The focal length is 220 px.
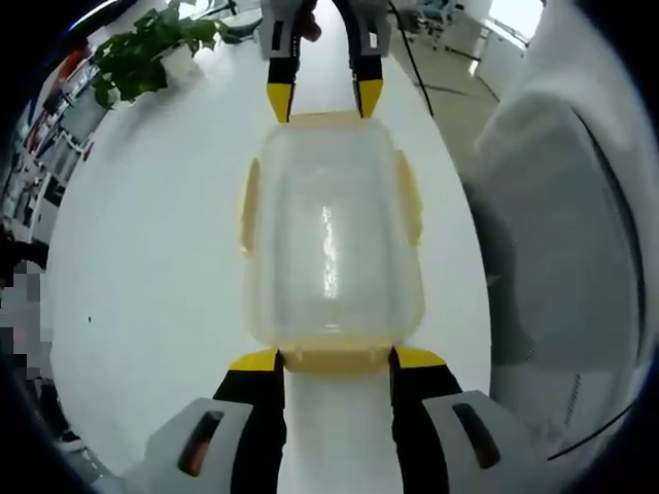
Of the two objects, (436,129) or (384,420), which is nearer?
(384,420)

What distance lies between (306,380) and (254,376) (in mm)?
116

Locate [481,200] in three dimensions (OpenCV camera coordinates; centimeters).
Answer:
(18.4, -6.0, 22.5)

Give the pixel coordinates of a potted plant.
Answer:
[139,57]

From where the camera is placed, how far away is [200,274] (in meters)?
0.201

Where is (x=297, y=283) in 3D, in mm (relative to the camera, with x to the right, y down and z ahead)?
(-31, 30, 177)

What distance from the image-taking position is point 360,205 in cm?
19.8

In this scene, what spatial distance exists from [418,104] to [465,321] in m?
0.314

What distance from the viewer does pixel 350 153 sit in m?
0.223

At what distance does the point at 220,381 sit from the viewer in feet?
0.555

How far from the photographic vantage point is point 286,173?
0.226 m

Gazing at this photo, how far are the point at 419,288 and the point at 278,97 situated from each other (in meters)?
0.217

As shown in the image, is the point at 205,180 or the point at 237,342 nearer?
the point at 237,342

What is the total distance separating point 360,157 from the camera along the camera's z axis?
0.220 metres

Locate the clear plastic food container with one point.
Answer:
[332, 232]

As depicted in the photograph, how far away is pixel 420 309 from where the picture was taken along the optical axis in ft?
0.616

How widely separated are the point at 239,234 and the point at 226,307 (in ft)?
0.250

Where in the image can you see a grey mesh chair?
(561, 257)

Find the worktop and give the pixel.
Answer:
(144,268)

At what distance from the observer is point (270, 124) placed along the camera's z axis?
0.854 feet

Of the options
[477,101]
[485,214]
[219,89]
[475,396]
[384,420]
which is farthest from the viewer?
[477,101]
